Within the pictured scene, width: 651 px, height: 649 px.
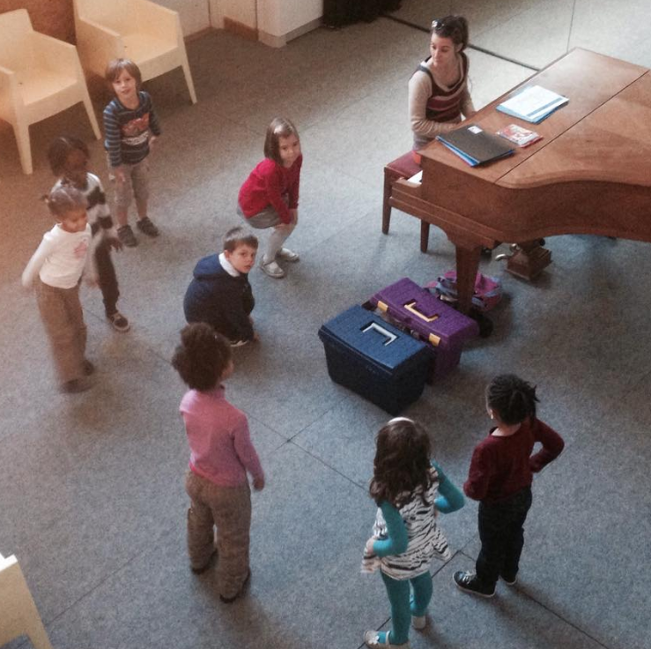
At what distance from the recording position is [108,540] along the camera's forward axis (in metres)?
3.57

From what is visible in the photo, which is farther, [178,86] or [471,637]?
[178,86]

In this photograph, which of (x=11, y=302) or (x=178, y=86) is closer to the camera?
(x=11, y=302)

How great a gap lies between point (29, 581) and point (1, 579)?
2.55 feet

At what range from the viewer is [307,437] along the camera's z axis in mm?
3983

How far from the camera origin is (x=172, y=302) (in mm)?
4734

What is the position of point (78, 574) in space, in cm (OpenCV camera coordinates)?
(-96, 97, 345)

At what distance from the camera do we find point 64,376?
166 inches

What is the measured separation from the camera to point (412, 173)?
4.79 metres

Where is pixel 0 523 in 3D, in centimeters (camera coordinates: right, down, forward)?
(-134, 82, 365)

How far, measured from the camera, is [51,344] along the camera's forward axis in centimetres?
411

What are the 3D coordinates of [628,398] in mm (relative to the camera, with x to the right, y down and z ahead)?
(1406, 341, 4113)

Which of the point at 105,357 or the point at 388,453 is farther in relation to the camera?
the point at 105,357

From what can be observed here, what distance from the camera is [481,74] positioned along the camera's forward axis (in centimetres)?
673

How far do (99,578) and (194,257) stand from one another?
2126 mm

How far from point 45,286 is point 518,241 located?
83.3 inches

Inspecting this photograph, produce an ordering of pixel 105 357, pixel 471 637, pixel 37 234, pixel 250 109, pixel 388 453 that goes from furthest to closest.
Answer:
pixel 250 109 > pixel 37 234 > pixel 105 357 > pixel 471 637 > pixel 388 453

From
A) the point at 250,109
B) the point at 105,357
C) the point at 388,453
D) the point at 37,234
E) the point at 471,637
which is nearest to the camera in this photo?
the point at 388,453

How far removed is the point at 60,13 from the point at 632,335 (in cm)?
440

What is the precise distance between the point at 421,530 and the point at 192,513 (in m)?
0.96

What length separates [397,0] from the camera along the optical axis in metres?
7.52

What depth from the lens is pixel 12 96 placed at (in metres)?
5.50

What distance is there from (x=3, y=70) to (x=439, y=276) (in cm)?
301
